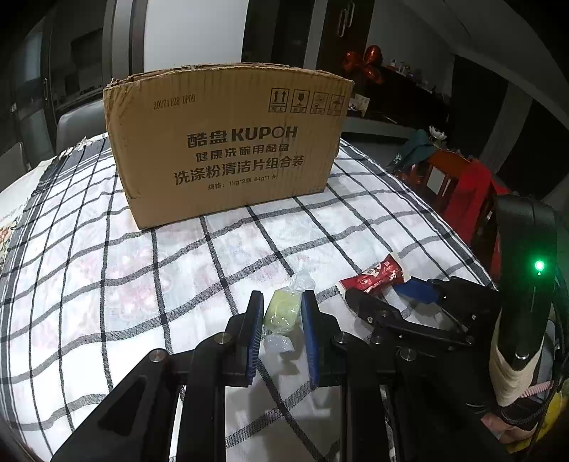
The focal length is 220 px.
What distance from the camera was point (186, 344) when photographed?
5.35 inches

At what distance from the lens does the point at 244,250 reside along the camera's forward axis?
0.203 m

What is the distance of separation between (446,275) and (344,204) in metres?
0.165

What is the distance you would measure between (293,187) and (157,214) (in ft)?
0.512

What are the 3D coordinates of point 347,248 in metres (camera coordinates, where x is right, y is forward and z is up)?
(0.069, 0.221, -0.007)

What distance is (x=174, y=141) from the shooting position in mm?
149

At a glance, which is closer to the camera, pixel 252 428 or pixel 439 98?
pixel 252 428

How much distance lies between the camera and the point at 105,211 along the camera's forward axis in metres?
0.213

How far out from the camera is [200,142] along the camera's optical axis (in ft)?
0.531

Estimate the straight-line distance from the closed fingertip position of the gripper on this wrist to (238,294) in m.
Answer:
0.054

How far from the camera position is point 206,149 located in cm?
16.9

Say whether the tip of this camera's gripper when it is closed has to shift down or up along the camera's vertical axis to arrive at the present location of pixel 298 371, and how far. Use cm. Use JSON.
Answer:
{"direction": "down", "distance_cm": 5.7}

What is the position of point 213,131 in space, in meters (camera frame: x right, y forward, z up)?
(-0.057, 0.159, 0.092)

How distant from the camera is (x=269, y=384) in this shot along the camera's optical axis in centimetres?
12.6

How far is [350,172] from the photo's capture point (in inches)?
13.34

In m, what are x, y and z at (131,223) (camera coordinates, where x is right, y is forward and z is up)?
(-0.171, 0.205, 0.021)

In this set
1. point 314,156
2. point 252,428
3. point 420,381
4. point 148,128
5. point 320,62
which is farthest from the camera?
point 320,62

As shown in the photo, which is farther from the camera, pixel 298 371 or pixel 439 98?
pixel 439 98

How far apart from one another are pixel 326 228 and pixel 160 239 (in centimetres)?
17.7

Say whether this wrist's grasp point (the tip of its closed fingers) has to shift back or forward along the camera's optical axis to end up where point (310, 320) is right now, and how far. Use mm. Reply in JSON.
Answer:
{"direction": "back", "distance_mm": 39}

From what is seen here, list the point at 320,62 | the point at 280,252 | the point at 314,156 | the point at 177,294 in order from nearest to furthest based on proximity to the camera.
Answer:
the point at 177,294
the point at 280,252
the point at 314,156
the point at 320,62

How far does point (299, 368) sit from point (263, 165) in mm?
184

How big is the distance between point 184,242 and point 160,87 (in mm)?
144

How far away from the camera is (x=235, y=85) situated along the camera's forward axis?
137 mm

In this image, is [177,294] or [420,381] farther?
[177,294]

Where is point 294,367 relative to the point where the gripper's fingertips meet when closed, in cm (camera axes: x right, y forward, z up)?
(0.9, 0.6, -5.5)

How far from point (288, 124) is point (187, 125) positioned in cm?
9.1
